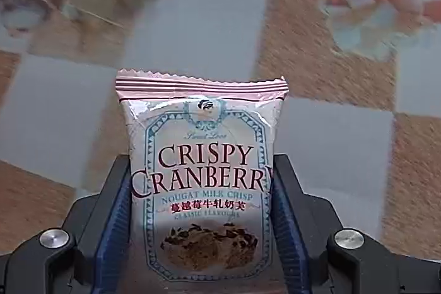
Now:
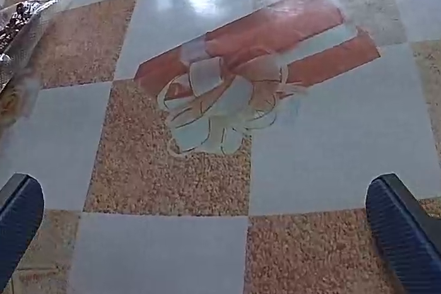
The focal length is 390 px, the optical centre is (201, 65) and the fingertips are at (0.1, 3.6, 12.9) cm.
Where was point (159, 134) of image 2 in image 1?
[320, 32]
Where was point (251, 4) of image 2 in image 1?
out of view
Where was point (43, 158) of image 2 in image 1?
[198, 35]
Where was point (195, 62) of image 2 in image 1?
out of view
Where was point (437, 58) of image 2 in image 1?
out of view
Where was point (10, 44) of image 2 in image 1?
out of view
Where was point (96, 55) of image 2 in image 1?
out of view
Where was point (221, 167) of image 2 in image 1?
[373, 70]
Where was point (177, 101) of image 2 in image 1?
[335, 8]
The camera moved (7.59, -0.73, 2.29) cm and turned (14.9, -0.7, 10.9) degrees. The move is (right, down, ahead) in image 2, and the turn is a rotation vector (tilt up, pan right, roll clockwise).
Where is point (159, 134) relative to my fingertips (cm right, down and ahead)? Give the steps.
Match in image 1: (320, 32)
Lens distortion: small
Without the rotation = (320, 32) rotated by (-14.9, 0.7, -10.9) degrees = (327, 111)
Shift in x = 327 - 159 = 168 px
Pixels from centre = 327 - 201 = 126 px
Depth = (focal length · move right - pixels from centre · move ahead) / shift = (390 · 7.59 - 126 · 2.29) / 168 = (2960.1 - 288.54) / 168 = 2671.56 / 168 = 15.9 cm
Right of the camera = (x - centre x) · depth / focal length = (159 - 201) · 15.9 / 390 = -1.7 cm
Down from the camera = (y - centre y) · depth / focal length = (134 - 65) · 15.9 / 390 = 2.8 cm
Offset = (right, down, depth) - fingertips = (-1.7, 2.8, 15.9) - (0.1, 3.6, 12.9) = (-1.8, -0.8, 3.0) cm
Between the fingers? no
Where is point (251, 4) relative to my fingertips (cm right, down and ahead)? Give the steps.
Match in image 1: out of view, so can't triangulate
Depth ≈ 18.1 cm
Right of the camera = (x - centre x) · depth / focal length = (251 - 201) · 18.1 / 390 = 2.3 cm
Down from the camera = (y - centre y) · depth / focal length = (4 - 65) · 18.1 / 390 = -2.8 cm
Offset = (right, down, depth) - fingertips = (2.3, -2.8, 18.1) - (0.1, 3.6, 12.9) = (2.2, -6.4, 5.2) cm
Between the fingers? no
